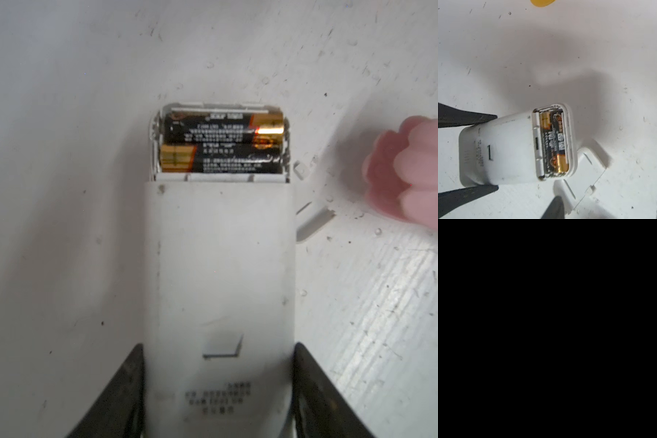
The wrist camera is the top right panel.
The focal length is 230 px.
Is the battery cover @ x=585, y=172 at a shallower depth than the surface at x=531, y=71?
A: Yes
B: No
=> A
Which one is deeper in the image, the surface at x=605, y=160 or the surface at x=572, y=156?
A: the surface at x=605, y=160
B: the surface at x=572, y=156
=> A
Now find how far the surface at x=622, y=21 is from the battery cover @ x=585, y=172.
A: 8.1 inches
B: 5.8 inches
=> B
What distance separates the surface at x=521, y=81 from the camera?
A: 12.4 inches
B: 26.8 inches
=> A
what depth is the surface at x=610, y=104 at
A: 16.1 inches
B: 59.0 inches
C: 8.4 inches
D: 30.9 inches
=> C
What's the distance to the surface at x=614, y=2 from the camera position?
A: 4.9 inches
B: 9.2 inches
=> B
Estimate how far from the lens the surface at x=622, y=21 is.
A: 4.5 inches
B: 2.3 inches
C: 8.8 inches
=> C
